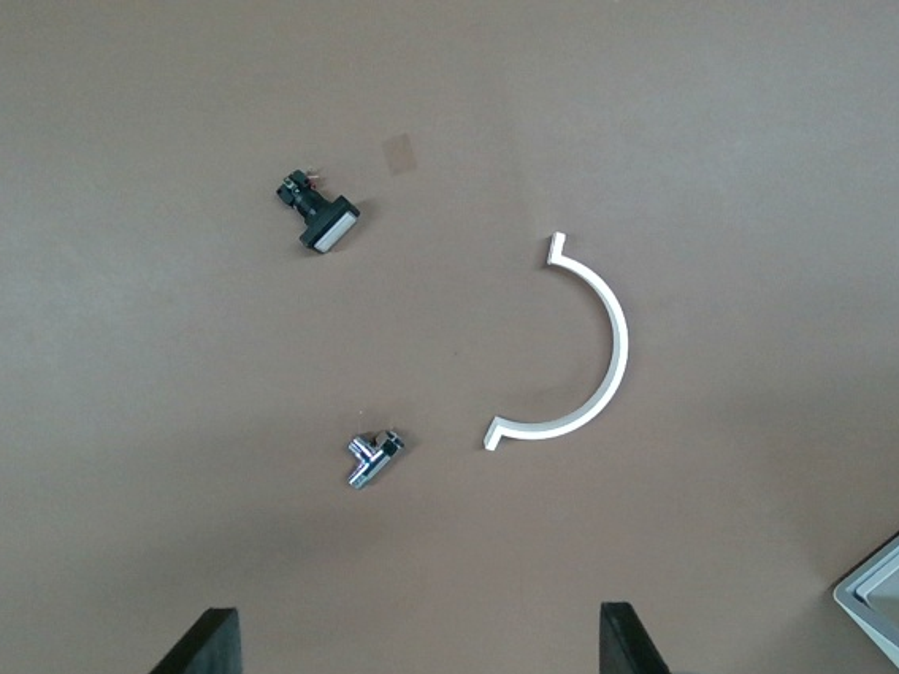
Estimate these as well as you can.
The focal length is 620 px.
which direction does the small dark component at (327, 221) need to be dragged to reach the white curved strip, right or left?
right
The white curved strip is the goal: which vertical direction on screen gets the small dark component there?
down
